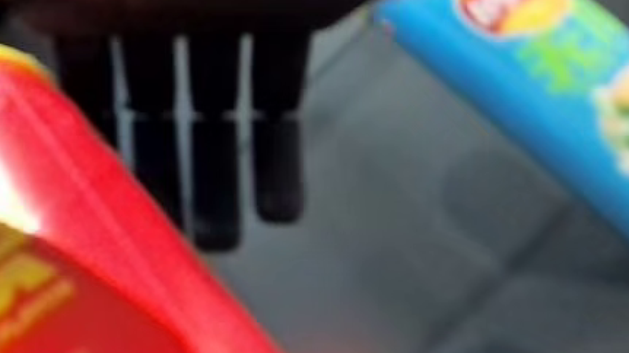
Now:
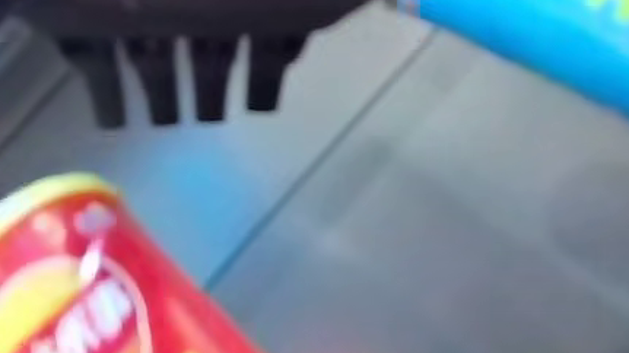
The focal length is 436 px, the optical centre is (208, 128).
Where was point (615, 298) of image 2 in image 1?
[482, 257]
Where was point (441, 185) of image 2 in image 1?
[370, 161]
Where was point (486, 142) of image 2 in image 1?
[411, 126]
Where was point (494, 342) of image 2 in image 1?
[392, 285]
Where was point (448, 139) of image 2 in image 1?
[381, 121]
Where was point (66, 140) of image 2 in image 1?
hidden
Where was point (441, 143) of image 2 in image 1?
[375, 124]
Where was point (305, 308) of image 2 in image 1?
[250, 257]
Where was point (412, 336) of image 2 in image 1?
[333, 280]
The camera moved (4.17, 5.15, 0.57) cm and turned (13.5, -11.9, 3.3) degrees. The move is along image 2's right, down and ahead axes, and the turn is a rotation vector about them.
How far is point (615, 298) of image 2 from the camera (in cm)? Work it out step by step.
Same point in image 1: (482, 257)
Lens distortion: small
Without the rotation = (482, 257) rotated by (-13.5, 11.9, -3.3) degrees = (689, 394)
Disparity in y = 394 - 298 = 96 px
Pixels from centre = 394 - 128 = 266 px
Depth = (focal length * move down - pixels from centre * move ahead) / disparity = (436 * 5.15 - 266 * 0.57) / 96 = (2245.4 - 151.62) / 96 = 2093.78 / 96 = 21.8 cm
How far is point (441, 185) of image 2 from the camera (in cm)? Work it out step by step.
Same point in image 1: (370, 161)
Lens distortion: small
Without the rotation = (370, 161) rotated by (-13.5, 11.9, -3.3) degrees = (500, 264)
Disparity in y = 264 - 185 = 79 px
Pixels from centre = 264 - 128 = 136 px
Depth = (focal length * move down - pixels from centre * move ahead) / disparity = (436 * 5.15 - 136 * 0.57) / 79 = (2245.4 - 77.52) / 79 = 2167.88 / 79 = 27.4 cm
